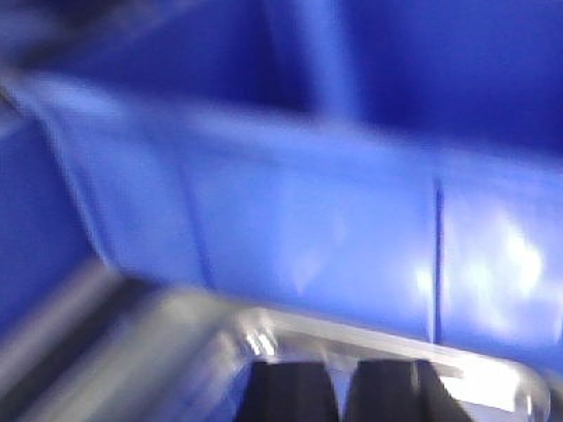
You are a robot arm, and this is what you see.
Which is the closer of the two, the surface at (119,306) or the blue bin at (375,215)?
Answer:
The blue bin at (375,215), by the look of it.
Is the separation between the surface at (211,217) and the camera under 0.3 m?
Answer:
no
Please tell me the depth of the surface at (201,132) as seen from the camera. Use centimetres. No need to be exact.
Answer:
About 43 cm from the camera.
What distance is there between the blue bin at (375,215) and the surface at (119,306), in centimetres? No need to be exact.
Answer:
I get 25 cm.
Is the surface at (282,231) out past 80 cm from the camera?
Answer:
no
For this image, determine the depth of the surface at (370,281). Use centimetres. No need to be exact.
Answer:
Looks like 45 cm.
